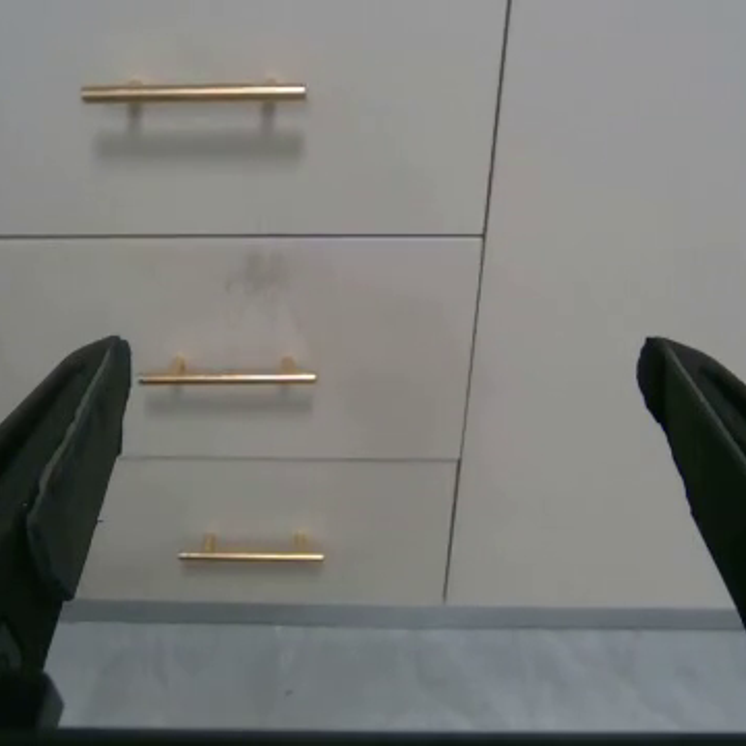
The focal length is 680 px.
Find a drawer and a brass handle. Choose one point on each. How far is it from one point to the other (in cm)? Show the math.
Drawer: pixel (353, 307), depth ≈ 57.4 cm
Brass handle: pixel (210, 556), depth ≈ 74.7 cm
Gap across the image ≈ 30.0 cm
Depth gap = 74.7 − 57.4 = 17.3 cm
Straight-line distance = √(gap across the image² + depth gap²) = √(30.0² + 17.3²) = 34.6 cm
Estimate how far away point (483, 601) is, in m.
0.819
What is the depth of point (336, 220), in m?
0.530
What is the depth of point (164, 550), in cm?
76.2
